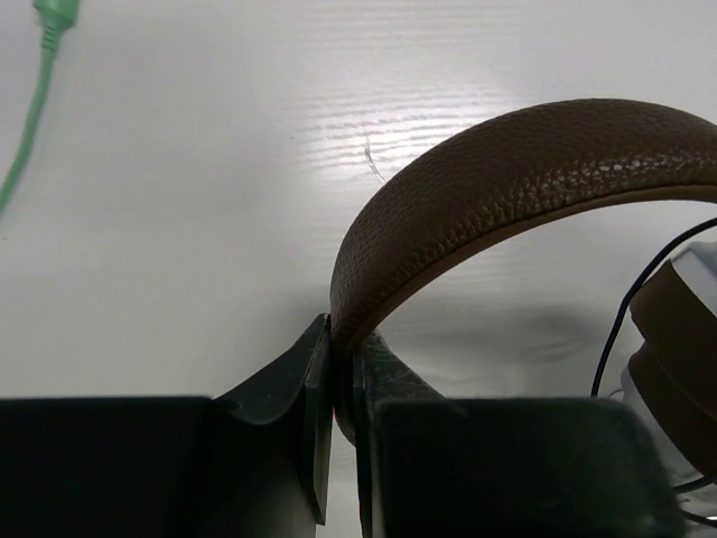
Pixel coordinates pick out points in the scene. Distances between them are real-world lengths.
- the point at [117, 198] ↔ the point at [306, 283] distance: 3.6 inches
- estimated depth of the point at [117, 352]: 7.6 inches
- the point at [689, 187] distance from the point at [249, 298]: 6.6 inches
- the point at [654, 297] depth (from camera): 6.0 inches
